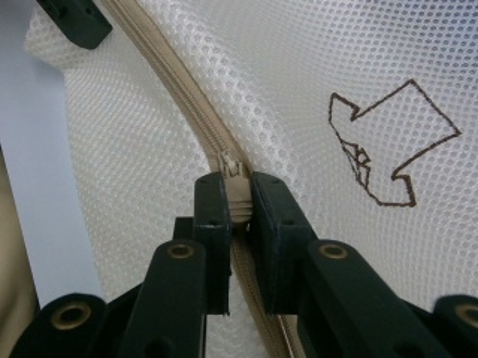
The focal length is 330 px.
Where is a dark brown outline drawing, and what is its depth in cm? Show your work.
Pixel: (362, 164)
Endpoints: (353, 168), (429, 97)
Apparent span = sqrt((429 - 353)^2 + (168 - 97)^2) = 104 px
Real span: about 5.2 cm
Distance from the camera = focal length * real span / apparent span = 330 * 5.2 / 104 = 16.5 cm
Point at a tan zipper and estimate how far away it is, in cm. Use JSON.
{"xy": [226, 154], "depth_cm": 9.9}
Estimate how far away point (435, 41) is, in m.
0.16
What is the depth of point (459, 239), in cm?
14.7
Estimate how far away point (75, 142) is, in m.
0.15
